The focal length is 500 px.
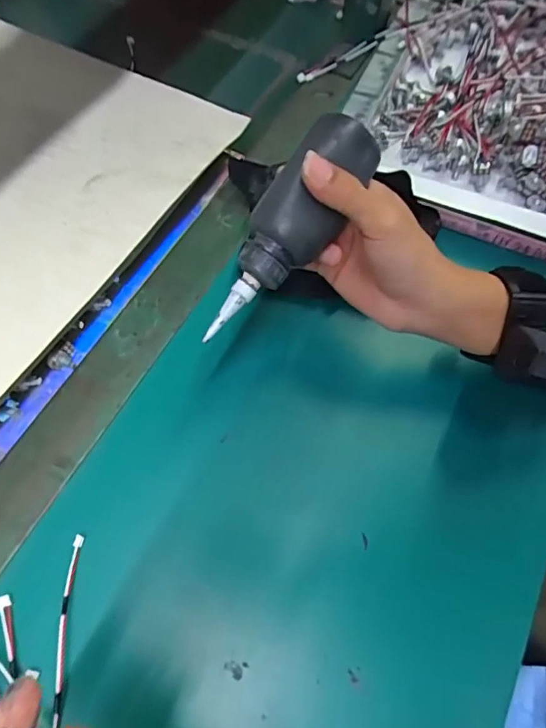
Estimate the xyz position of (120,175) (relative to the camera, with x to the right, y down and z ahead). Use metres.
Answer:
(-0.126, -0.157, 0.414)

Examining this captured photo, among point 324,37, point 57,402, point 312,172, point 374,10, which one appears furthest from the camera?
point 324,37

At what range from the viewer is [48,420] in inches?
14.29

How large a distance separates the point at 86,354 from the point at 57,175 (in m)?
0.155

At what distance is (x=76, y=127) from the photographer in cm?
44.0

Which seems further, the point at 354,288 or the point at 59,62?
the point at 59,62

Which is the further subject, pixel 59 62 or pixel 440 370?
pixel 59 62

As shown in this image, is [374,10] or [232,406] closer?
[232,406]

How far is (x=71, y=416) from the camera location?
36.3cm

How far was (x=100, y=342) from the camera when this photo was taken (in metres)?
0.390

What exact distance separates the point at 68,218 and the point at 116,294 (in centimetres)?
6.9

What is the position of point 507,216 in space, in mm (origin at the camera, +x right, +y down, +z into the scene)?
(194, -122, 415)

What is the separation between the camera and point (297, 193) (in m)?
0.276

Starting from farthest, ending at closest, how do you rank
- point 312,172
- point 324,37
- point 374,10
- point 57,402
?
point 324,37, point 374,10, point 57,402, point 312,172

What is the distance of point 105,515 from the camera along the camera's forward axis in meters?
0.347

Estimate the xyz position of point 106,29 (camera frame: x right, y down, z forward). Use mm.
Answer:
(-220, -441, 656)

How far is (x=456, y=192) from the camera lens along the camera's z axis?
429mm

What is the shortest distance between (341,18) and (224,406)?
496 mm

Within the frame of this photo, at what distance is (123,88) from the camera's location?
1.514 feet

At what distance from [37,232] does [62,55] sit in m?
0.218

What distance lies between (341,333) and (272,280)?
0.133 m

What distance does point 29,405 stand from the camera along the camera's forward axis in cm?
36.8

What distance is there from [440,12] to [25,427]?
1.938ft
